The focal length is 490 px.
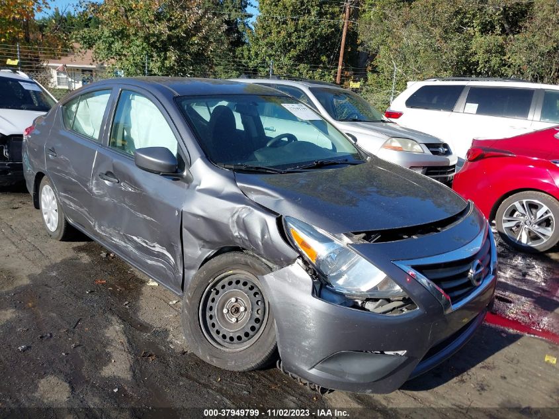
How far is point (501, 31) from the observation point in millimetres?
16750

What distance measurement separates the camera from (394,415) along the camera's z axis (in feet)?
8.95

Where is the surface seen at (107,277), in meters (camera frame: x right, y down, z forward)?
(-1.56, 0.61, 4.42)

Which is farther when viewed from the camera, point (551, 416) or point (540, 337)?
point (540, 337)

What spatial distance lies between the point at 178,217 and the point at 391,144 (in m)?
4.86

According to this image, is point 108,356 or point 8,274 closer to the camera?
point 108,356

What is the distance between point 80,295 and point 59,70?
17.1 m

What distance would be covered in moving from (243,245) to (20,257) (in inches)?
121

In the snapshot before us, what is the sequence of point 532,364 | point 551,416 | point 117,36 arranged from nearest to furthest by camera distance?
point 551,416 < point 532,364 < point 117,36

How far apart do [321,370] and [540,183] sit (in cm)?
404

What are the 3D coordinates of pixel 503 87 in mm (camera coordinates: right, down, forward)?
(3949, -2161, 8617)

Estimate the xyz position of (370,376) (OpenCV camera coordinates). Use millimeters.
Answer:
(461, 848, 2482)

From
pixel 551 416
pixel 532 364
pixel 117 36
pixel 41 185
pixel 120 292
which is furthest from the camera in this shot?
pixel 117 36

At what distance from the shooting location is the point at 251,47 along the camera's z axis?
28734mm

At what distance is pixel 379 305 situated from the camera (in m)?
2.45

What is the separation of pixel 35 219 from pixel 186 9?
11341mm

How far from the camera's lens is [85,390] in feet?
9.34

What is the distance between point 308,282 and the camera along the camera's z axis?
8.05 ft

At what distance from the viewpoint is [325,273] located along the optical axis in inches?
98.7

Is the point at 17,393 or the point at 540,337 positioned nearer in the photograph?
the point at 17,393

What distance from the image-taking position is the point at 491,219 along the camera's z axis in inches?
230

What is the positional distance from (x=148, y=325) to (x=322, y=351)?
166cm

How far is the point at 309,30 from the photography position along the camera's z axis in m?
27.1
